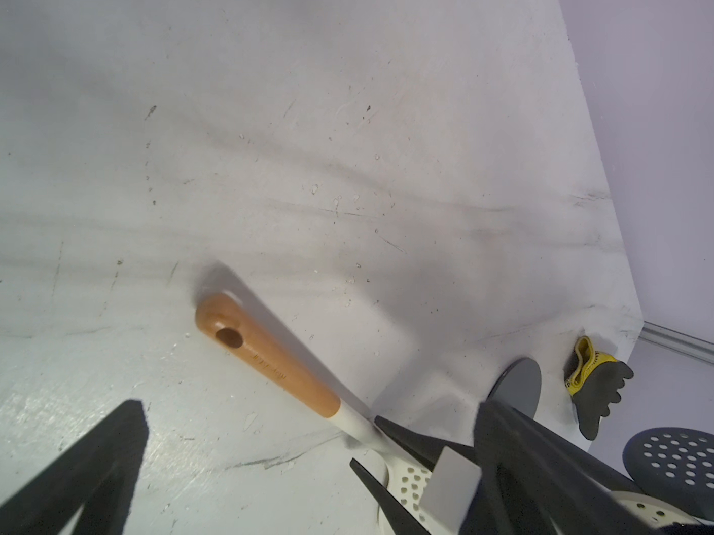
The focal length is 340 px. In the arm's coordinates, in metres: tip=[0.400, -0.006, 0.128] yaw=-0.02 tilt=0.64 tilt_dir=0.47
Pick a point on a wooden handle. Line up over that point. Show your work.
Wooden handle: pixel (268, 364)
Where the gripper would land: (205, 292)
Offset right in the picture ≈ 0.032 m
Offset up in the picture ≈ -0.047 m
Picture right, in the arm's axes = (cos(yaw), sin(yaw)) = (cos(-0.02), sin(-0.02)) = (1.000, -0.020)
Picture up, in the arm's axes = (-sin(yaw), cos(yaw)) = (0.020, 1.000)
Move = offset right * picture right + offset up * picture up = 0.032 * (1.000, -0.020) + (-0.047) * (0.020, 1.000) = (0.031, -0.048) m
Goal = tip + move = (0.400, -0.006) + (0.031, -0.048) = (0.431, -0.054) m
Length of the move = sqrt(0.031^2 + (-0.048)^2) = 0.057 m
Lined up already (within 0.02 m)? 0.057 >= 0.02, so no
